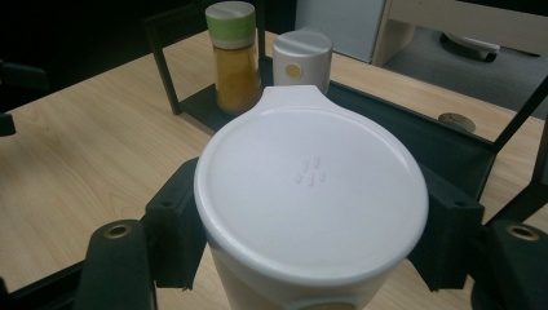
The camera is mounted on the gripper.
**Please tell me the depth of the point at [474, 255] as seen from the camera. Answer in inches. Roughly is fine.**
3 inches

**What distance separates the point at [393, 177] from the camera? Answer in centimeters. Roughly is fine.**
8 centimeters

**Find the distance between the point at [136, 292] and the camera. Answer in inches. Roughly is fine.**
2 inches

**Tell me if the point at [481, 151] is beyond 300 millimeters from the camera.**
yep

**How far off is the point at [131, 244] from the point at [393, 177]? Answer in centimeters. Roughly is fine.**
7 centimeters

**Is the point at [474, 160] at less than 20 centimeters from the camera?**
nope

